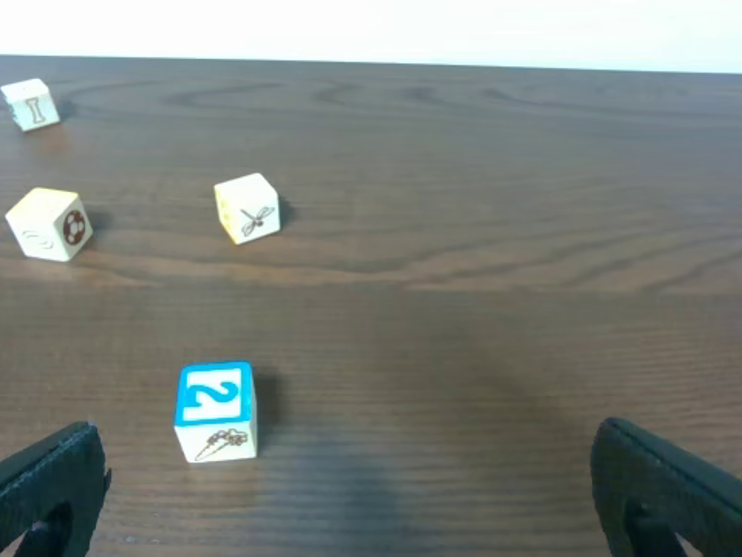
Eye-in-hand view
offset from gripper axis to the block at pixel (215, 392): 52 millimetres to the left and 57 millimetres down.
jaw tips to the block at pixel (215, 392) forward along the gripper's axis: 95 millimetres.
